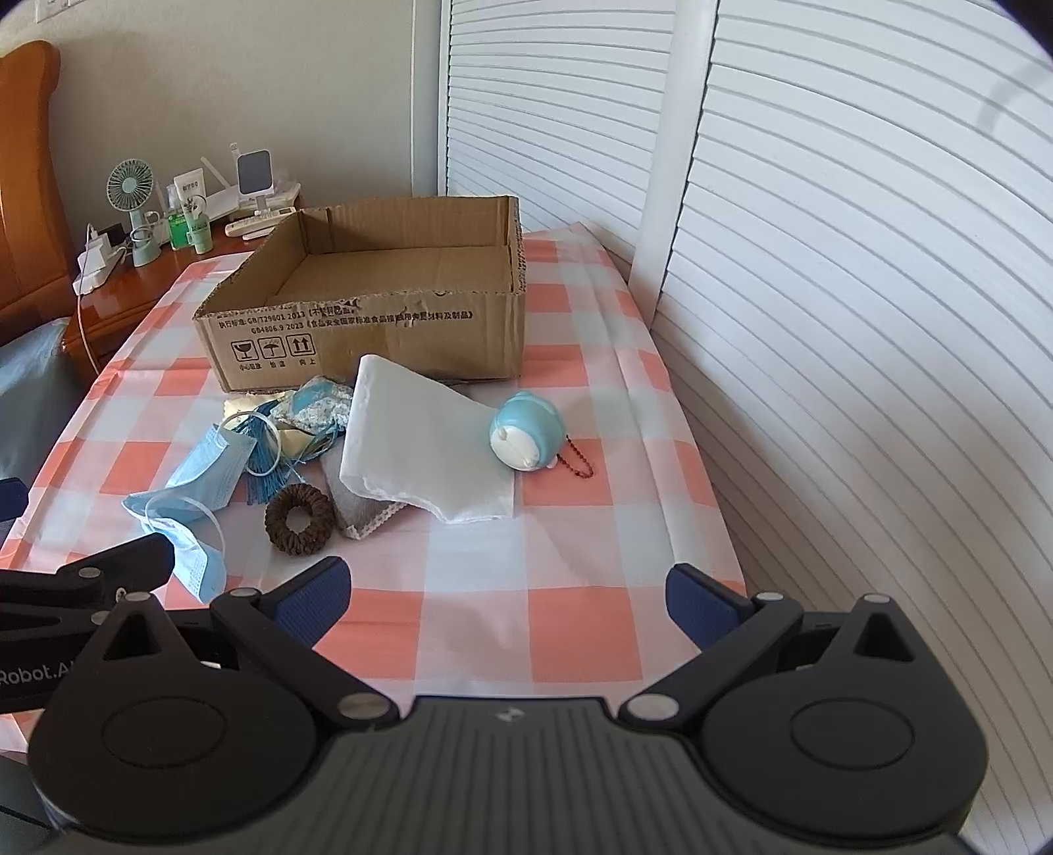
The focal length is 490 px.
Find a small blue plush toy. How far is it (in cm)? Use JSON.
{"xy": [528, 431], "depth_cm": 28.6}
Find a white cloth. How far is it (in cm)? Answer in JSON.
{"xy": [418, 440], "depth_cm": 28.8}
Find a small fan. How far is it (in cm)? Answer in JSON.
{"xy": [129, 185], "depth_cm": 58.6}
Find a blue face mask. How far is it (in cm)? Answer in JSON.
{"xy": [199, 488], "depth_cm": 25.5}
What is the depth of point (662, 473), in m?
0.316
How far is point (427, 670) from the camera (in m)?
0.219
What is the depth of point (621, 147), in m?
0.495
